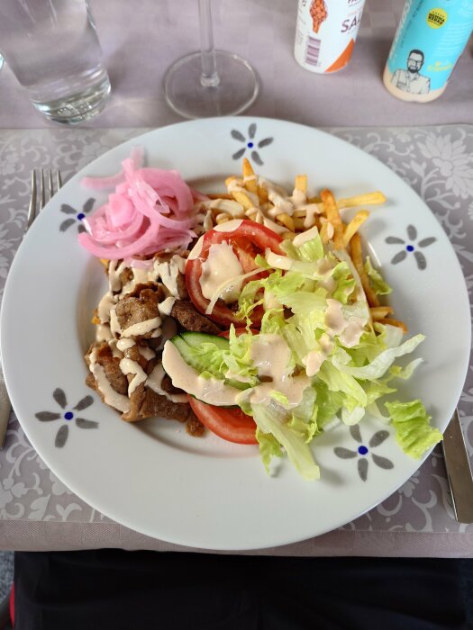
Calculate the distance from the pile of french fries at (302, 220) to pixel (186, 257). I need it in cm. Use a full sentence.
The real-world distance between the pile of french fries at (302, 220) and pixel (186, 257) is approximately 7.4 centimetres.
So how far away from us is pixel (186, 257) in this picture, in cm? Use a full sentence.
Pixel (186, 257) has a depth from the camera of 38.5 centimetres.
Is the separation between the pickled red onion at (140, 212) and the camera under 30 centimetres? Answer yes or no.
no
